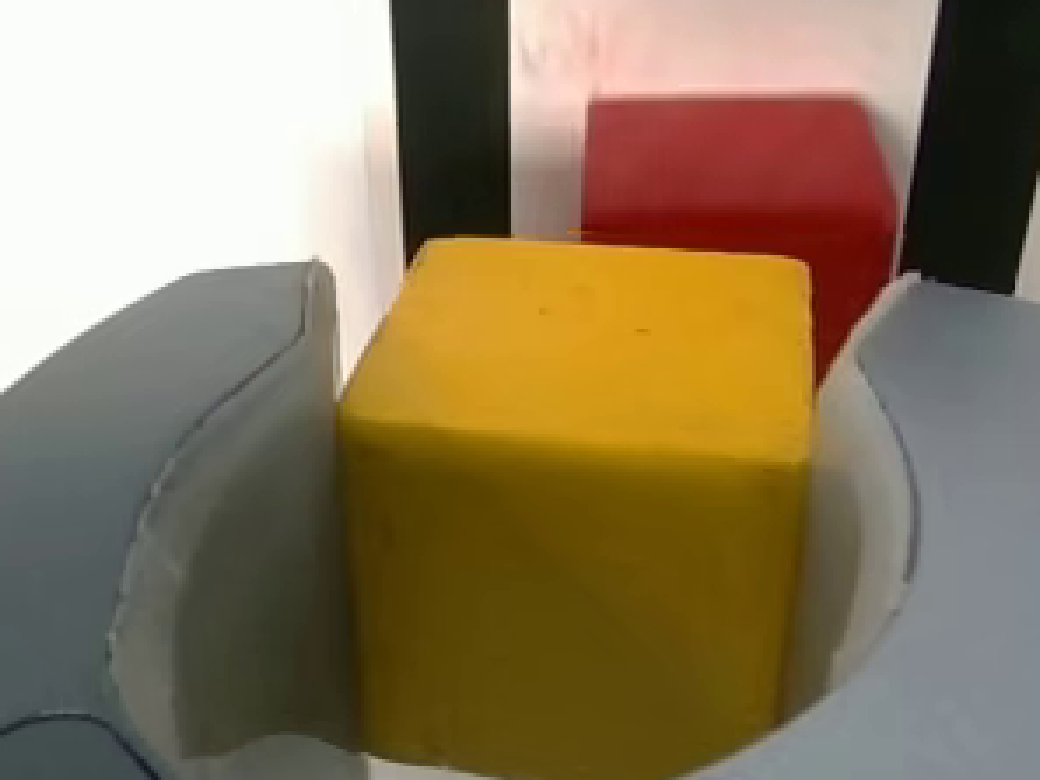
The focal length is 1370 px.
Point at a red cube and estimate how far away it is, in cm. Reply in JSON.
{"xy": [782, 176], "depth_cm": 18.3}
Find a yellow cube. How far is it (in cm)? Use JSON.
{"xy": [611, 575], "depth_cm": 11.6}
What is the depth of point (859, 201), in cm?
17.6
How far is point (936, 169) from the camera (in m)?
0.207
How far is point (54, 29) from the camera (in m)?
0.221
